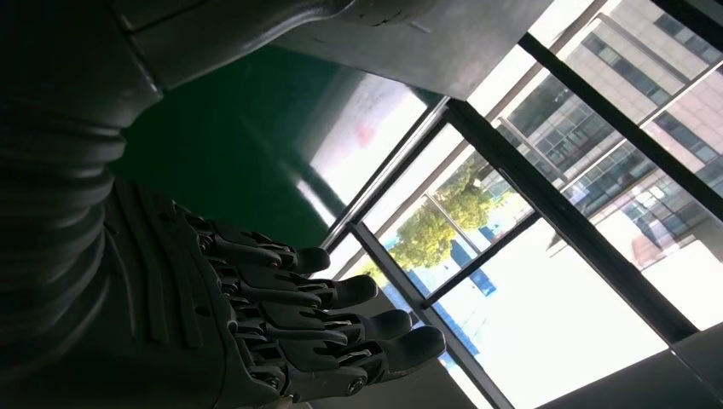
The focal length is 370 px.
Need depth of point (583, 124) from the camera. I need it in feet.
Close to 8.2 ft.
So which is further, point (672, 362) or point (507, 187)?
Point (507, 187), I'd say.
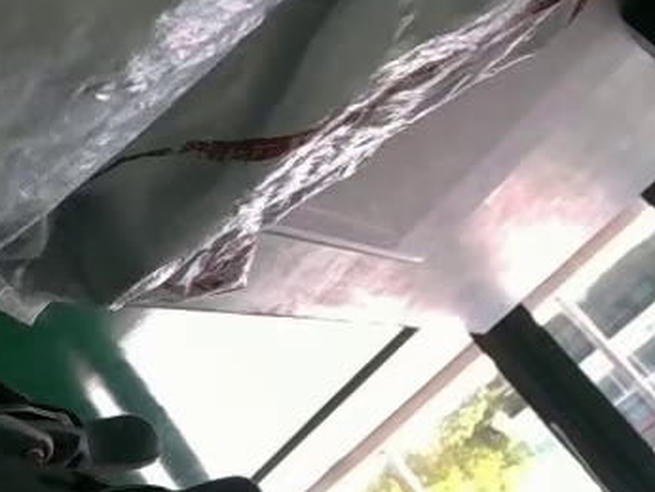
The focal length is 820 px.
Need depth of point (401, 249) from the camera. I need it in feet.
Close to 1.4 ft.
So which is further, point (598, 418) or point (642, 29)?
Point (598, 418), I'd say.
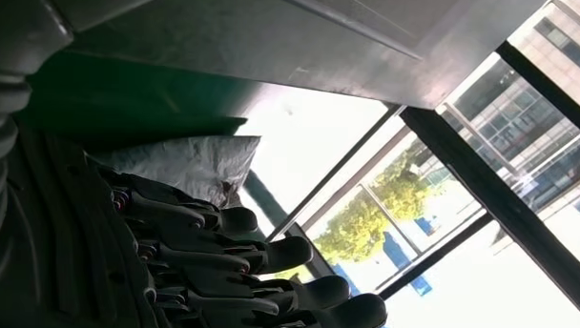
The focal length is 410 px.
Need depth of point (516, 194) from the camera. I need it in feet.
Close to 8.5 ft.
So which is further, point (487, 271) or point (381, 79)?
Point (487, 271), I'd say.
